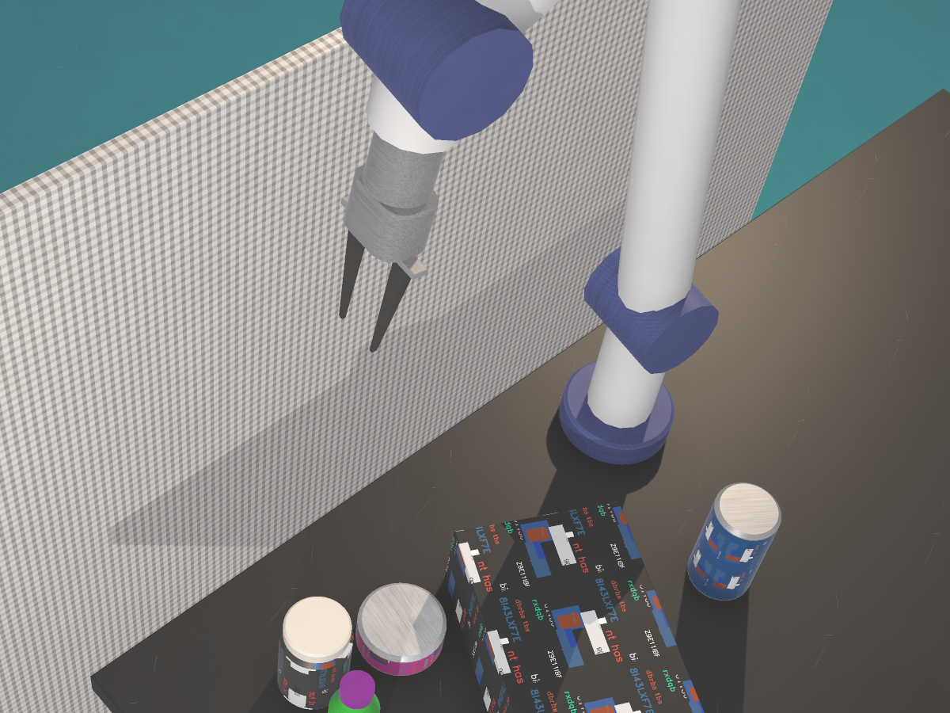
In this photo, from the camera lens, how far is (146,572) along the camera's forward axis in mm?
1850

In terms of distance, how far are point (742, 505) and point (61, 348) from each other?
2.166ft

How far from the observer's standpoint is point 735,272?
1865mm

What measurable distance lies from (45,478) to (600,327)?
0.633 meters

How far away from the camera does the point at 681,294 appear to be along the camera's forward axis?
58.72 inches

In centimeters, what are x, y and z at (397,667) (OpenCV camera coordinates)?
(-7.3, 29.1, 146.1)

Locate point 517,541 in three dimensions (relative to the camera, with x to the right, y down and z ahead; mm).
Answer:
(40, 176, 1488)

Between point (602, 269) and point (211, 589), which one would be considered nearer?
point (602, 269)

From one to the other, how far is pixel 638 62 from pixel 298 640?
0.882 metres

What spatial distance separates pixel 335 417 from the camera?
194.1 cm

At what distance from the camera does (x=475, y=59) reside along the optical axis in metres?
1.016

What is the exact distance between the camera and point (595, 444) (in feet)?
5.393

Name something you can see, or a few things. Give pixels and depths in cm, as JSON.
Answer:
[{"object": "jar", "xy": [313, 651], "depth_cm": 136.8}]

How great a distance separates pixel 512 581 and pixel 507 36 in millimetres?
608

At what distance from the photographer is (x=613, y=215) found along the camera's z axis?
2.150 meters

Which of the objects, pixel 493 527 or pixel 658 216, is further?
pixel 493 527

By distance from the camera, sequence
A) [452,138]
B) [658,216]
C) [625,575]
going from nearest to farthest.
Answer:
[452,138] < [658,216] < [625,575]

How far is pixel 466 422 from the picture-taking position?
5.496ft
